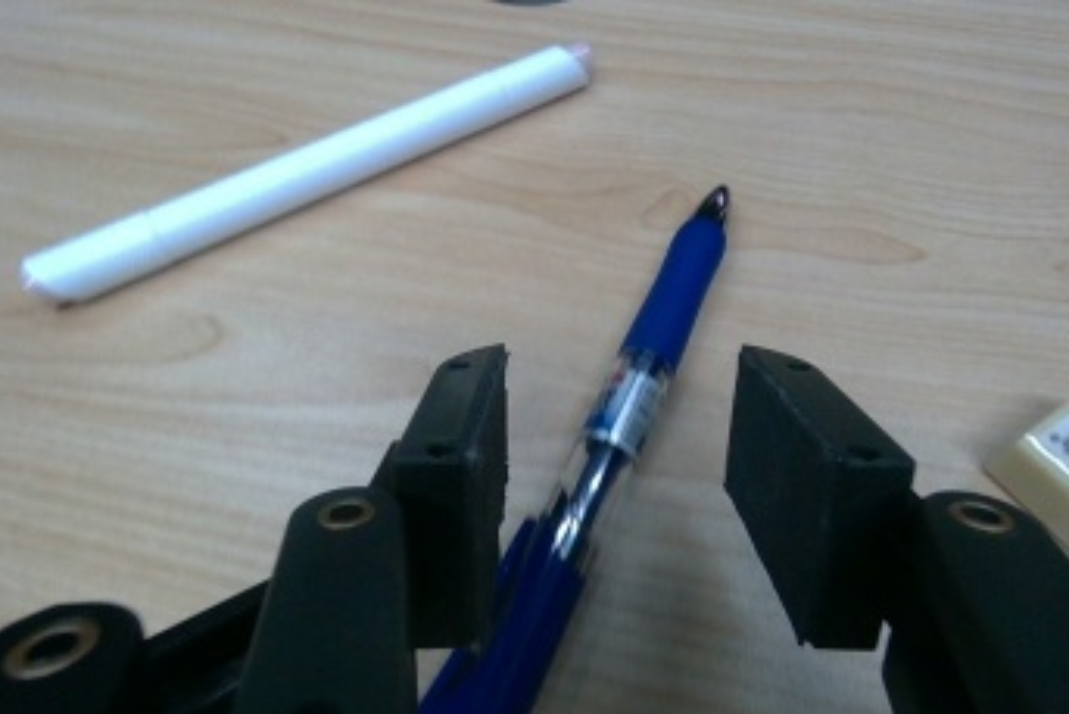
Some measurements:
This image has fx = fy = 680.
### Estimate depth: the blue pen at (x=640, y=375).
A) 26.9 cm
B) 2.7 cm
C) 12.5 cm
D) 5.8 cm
C)

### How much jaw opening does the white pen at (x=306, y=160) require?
1.2 cm

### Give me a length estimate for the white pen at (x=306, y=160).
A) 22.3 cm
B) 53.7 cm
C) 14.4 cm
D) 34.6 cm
C)

